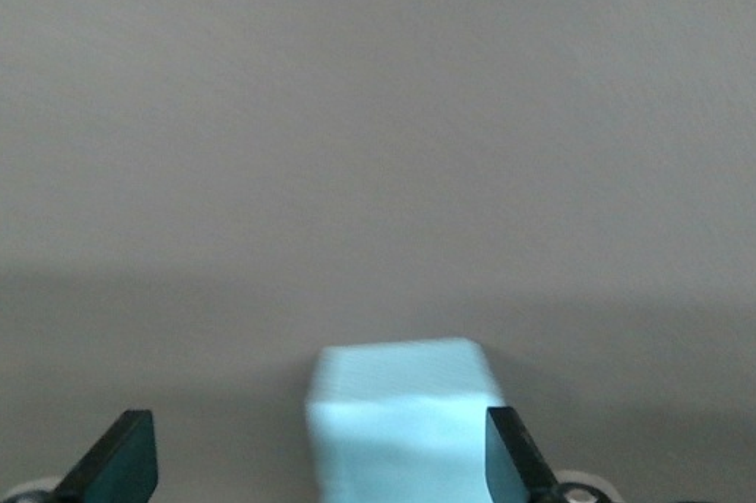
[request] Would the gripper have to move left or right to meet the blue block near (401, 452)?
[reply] Right.
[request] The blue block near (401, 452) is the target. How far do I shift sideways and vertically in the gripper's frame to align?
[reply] Right: 2.6 cm, then down: 2.0 cm.
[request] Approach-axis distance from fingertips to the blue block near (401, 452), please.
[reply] About 3.7 cm.
